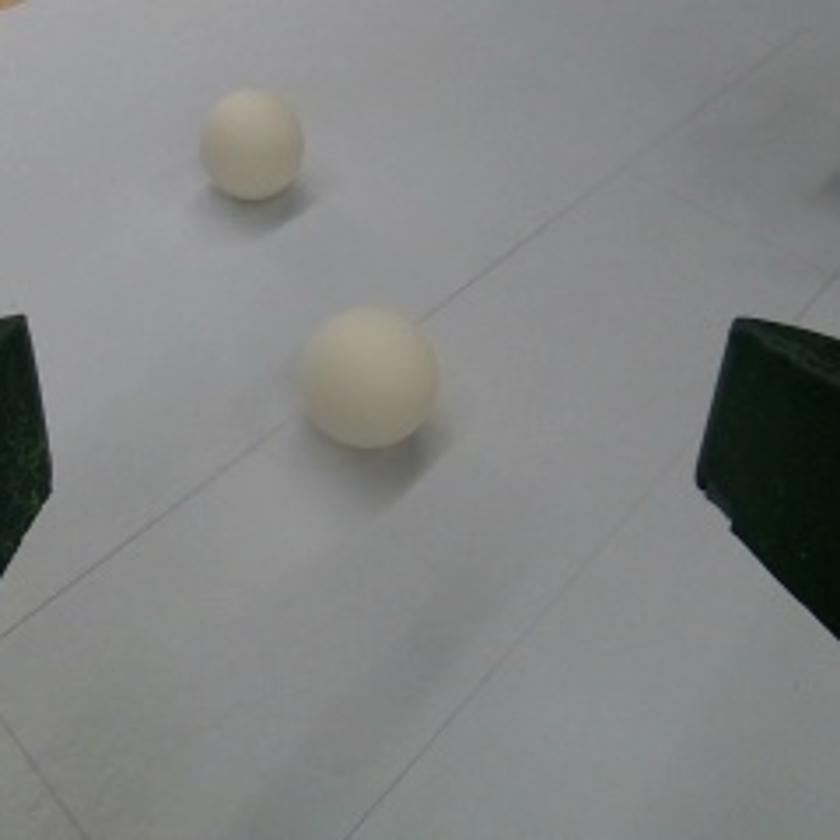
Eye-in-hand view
Question: Is the breadth of the white ball at column 369, row 369 smaller than 0.6 inches?
A: Yes
B: No
Answer: B

Question: Please report the distance between the lens and the white ball at column 369, row 369.
A: 8 inches
B: 4 inches
Answer: A

